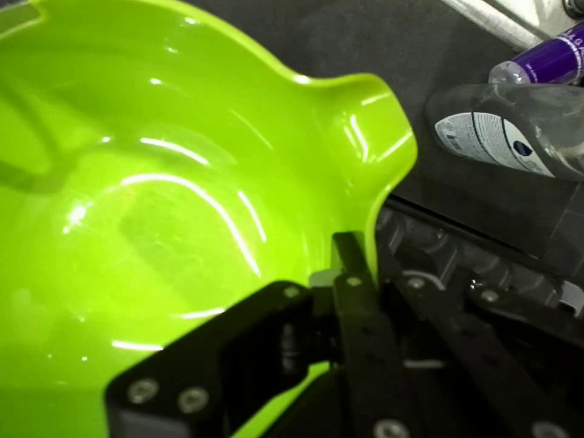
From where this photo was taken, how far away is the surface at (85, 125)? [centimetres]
19.9 cm.
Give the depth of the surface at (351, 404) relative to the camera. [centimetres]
7.4 cm.
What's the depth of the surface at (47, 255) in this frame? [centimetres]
20.8 cm.
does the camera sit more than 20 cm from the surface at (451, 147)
Yes.
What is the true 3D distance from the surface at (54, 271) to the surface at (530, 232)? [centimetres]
48.9 cm.
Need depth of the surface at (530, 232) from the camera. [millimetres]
513 mm.
